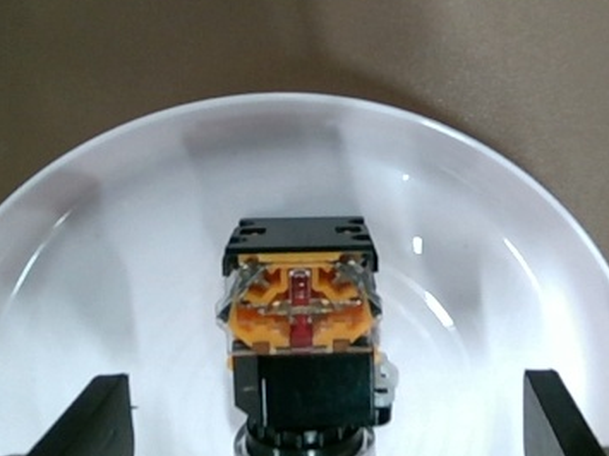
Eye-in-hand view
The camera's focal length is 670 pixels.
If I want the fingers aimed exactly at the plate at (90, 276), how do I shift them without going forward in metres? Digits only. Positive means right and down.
[-0.060, -0.025]
